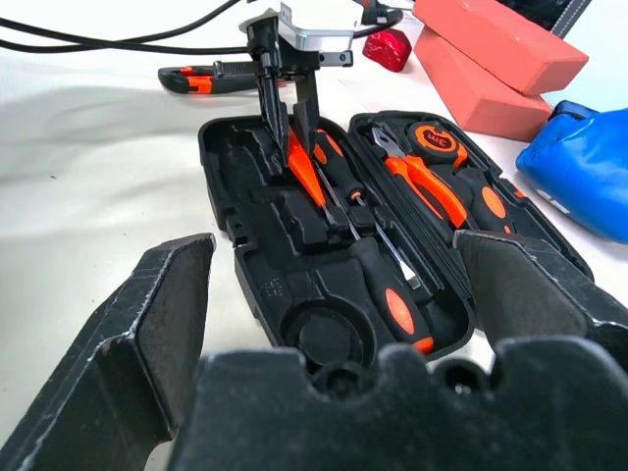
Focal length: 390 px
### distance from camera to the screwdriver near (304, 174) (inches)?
11.8 inches

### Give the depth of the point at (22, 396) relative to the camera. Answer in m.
0.178 metres

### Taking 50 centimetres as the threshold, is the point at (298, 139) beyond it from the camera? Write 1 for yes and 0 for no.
0

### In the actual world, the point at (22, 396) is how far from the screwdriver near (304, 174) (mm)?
215 millimetres

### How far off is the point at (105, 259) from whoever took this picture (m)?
0.237 metres

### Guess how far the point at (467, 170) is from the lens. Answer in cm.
36.9 centimetres

